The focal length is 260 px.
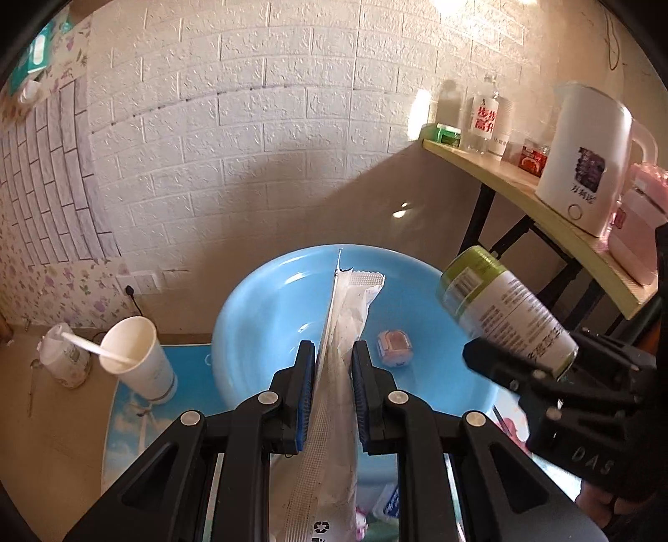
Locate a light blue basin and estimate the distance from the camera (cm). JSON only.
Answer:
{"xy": [267, 309], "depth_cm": 26.0}

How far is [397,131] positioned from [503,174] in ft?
0.923

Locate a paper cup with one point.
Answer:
(138, 359)

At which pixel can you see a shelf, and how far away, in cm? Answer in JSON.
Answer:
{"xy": [543, 209], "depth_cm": 25.3}

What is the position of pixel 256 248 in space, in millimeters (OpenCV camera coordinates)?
(-214, -95, 684)

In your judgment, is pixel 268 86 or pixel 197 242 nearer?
pixel 268 86

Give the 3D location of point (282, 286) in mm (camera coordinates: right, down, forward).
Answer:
(-55, 3, 275)

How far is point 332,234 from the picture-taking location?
69.6 centimetres

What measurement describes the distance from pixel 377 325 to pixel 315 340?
0.080 metres

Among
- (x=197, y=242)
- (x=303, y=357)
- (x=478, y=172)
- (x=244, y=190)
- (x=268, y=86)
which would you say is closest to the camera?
(x=303, y=357)

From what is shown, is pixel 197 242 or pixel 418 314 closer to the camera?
pixel 418 314

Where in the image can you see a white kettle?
(585,159)

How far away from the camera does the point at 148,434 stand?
7.37 inches

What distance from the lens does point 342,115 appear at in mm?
490

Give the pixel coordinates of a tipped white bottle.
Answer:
(63, 359)

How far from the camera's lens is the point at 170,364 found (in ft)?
0.780

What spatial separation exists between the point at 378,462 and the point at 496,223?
2.112 feet

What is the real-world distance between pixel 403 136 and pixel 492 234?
0.340m

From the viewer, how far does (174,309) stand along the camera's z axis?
0.773 meters

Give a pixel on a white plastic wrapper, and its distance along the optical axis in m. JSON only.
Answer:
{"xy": [347, 317], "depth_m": 0.122}

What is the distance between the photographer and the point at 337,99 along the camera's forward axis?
1.520 feet

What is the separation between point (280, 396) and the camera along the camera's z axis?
0.078 meters

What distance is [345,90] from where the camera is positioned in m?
0.449
